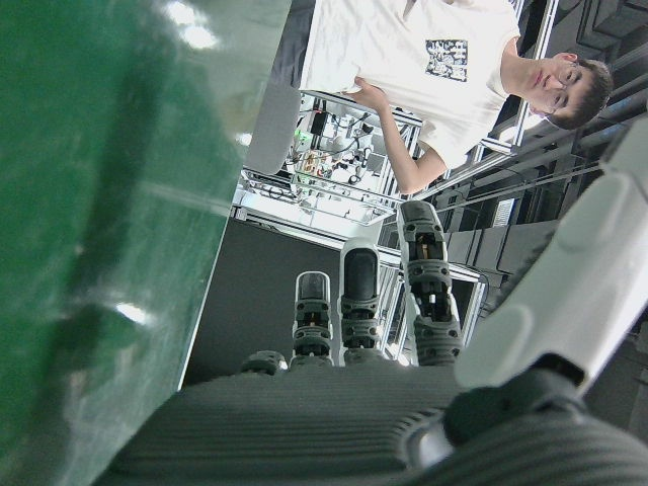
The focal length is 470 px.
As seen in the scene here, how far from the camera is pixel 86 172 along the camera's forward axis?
99mm

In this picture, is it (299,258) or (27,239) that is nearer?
(27,239)

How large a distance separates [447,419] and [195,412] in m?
0.047

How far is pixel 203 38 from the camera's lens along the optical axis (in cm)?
14.1

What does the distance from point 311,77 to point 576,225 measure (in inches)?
51.44

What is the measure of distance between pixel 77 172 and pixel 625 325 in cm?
10.6

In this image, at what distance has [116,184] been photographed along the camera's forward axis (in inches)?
4.55

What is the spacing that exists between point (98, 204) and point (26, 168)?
0.031 metres

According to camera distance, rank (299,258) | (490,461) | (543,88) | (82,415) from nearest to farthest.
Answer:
(490,461)
(82,415)
(299,258)
(543,88)

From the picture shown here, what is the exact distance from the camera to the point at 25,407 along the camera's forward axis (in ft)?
0.343

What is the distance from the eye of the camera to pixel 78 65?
0.085 meters

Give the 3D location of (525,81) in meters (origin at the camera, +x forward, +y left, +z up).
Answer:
(1.271, -0.544, 0.447)

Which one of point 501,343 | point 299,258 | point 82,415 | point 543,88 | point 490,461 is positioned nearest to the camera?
point 490,461

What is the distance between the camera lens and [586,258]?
0.081 meters

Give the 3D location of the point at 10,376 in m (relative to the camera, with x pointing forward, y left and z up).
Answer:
(0.095, 0.064, -0.026)

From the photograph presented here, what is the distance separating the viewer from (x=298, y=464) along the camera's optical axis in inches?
3.10

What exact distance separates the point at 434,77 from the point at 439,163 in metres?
0.247

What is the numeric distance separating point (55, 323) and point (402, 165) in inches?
52.68

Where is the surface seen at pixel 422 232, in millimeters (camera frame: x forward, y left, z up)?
(221, -46, 7)

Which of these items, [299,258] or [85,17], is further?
[299,258]

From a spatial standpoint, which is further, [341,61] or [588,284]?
[341,61]

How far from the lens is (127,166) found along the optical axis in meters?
0.118

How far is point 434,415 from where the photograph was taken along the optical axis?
0.306 feet
